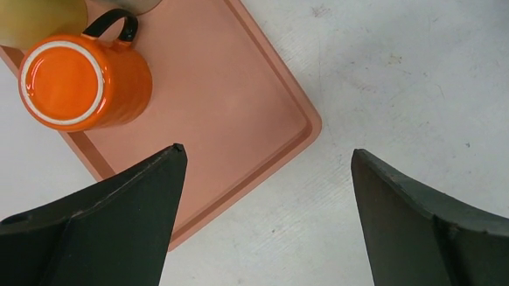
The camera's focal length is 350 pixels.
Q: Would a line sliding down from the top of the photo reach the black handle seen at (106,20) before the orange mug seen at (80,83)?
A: yes
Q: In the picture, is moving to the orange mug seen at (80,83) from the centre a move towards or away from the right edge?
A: away from
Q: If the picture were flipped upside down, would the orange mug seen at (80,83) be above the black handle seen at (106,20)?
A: yes
